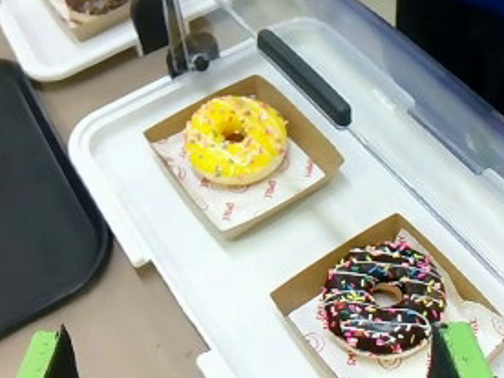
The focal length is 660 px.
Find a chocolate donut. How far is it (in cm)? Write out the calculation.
Pixel: (393, 269)
Opposite edges: (323, 312), (442, 288)
Size in the image = √((442 − 323)² + (312 − 288)²) = 121 px
Real size ≈ 9.1 cm
Distance = focal length × real size / size in the image = 660 × 9.1 / 121 = 49.6 cm
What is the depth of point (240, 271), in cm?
53.4
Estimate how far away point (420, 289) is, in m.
0.48
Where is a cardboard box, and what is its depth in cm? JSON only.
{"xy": [254, 86], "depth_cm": 64.9}
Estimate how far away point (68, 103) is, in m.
0.68
